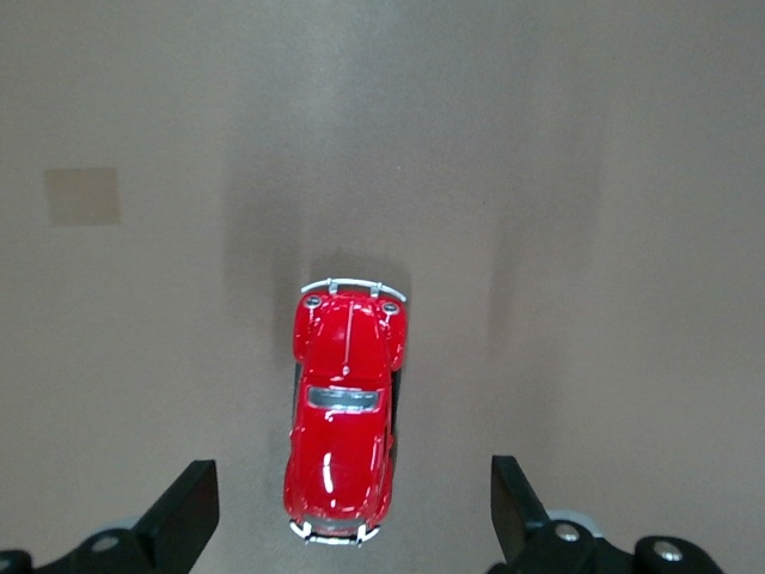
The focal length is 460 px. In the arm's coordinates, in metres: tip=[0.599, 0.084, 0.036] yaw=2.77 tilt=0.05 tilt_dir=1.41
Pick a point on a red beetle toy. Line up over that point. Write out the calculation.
Red beetle toy: at (343, 413)
Where the gripper would land: (358, 452)
Offset right in the picture: about -0.005 m
Offset up in the picture: about 0.015 m
Picture right, in the arm's axes = (cos(yaw), sin(yaw)) = (cos(2.77), sin(2.77)) = (-0.932, 0.363)
Picture up, in the arm's axes = (-sin(yaw), cos(yaw)) = (-0.363, -0.932)
Move = offset right * picture right + offset up * picture up = -0.005 * (-0.932, 0.363) + 0.015 * (-0.363, -0.932) = (-0.001, -0.016) m
Target = tip + move = (0.599, 0.084) + (-0.001, -0.016) = (0.598, 0.068) m
Distance to move = sqrt((-0.001)^2 + (-0.016)^2) = 0.016 m
Already lined up (within 0.02 m)? 0.016 < 0.02, so yes
